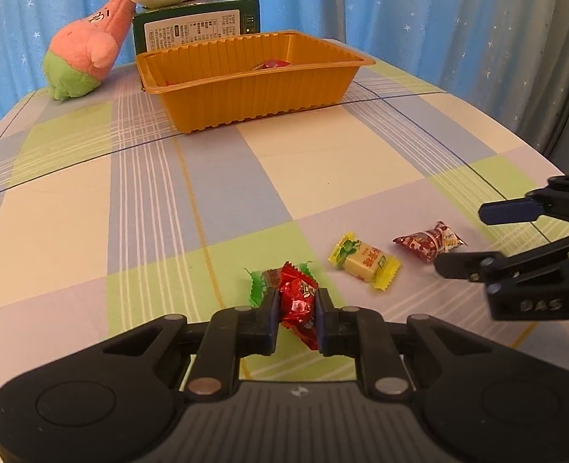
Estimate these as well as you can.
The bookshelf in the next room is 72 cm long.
Prompt: Estimate depth: the surface at (459,341). Tell me briefly.
Response: Roughly 0.08 meters.

Prompt: Find which of the surface at (315,212) and the surface at (542,289) lies farther from the camera. Answer in a sentence.
Response: It would be the surface at (315,212).

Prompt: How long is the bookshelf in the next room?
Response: 72 cm

Prompt: The checked tablecloth at (94,203) — depth? Tell me briefly.
Response: About 0.26 meters from the camera.

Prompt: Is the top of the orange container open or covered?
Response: Open at the top

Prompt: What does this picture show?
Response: A black gripper is at a small red wrapped packet on a checked surface, with other small packets nearby and an orange container and a plush toy behind.

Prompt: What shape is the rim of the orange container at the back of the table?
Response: Rectangular

